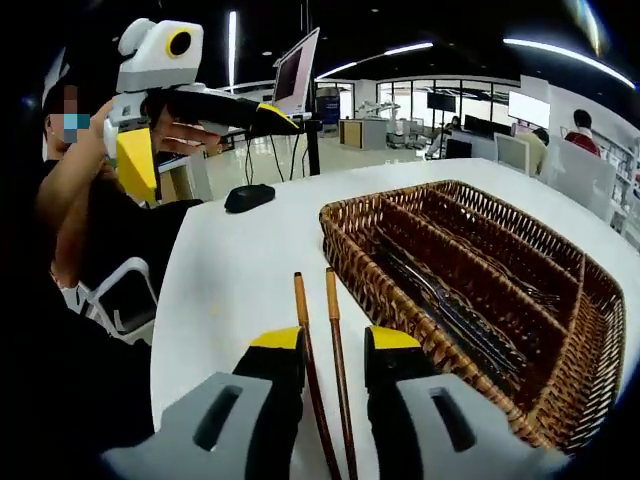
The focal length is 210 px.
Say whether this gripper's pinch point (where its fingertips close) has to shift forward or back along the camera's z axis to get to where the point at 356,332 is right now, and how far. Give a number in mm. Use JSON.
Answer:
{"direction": "forward", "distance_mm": 24}

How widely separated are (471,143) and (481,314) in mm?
3844

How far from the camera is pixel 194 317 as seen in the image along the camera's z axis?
160mm

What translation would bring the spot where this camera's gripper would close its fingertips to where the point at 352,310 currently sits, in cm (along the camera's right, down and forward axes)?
(0.7, 0.8, 4.3)

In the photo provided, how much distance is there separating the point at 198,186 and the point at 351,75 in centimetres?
543.3

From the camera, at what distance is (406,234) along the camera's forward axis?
0.219 meters

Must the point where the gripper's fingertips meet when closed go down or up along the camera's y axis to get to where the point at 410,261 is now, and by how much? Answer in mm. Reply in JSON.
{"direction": "up", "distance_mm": 28}

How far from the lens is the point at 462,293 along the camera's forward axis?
0.159 metres

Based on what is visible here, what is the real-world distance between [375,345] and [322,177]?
0.430m

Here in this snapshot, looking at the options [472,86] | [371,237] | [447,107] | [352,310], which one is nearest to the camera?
[352,310]

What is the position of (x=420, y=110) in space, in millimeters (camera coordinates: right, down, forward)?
(2308, -3212, 4393)

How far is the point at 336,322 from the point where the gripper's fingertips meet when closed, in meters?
0.034

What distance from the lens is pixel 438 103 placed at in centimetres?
279.8

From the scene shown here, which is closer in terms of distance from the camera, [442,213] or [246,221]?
[442,213]

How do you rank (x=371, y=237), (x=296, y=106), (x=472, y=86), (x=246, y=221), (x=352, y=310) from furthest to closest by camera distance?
(x=472, y=86) → (x=296, y=106) → (x=246, y=221) → (x=371, y=237) → (x=352, y=310)

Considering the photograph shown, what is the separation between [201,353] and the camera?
129 millimetres

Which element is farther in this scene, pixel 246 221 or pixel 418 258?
pixel 246 221

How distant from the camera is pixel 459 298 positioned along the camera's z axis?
0.157m

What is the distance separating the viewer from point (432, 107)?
2.883 m

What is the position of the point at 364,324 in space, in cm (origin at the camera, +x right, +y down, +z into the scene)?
(2.7, 7.2, 15.7)

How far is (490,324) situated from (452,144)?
3839 mm

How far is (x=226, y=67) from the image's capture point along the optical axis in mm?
3318

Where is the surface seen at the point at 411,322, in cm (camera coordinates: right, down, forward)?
(4.7, 5.0, 10.9)

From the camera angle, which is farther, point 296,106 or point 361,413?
point 296,106

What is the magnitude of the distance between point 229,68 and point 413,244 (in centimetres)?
567.6

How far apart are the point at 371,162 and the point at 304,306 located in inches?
140.37

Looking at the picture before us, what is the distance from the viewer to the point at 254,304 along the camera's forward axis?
0.583 ft
